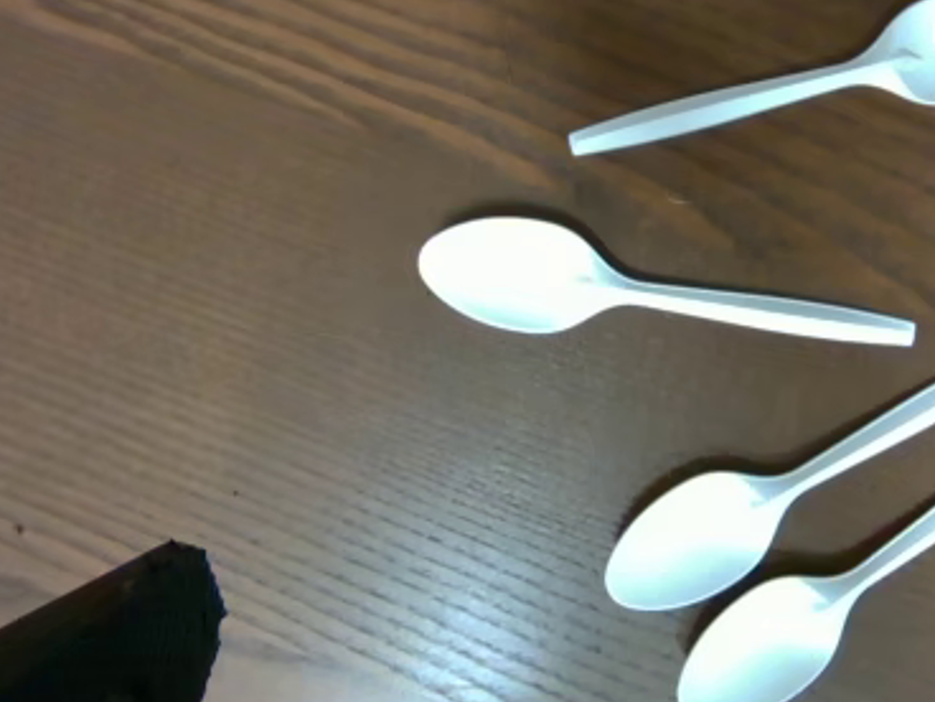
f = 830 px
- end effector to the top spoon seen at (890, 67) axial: 8.5 inches
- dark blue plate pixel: no dark blue plate in view
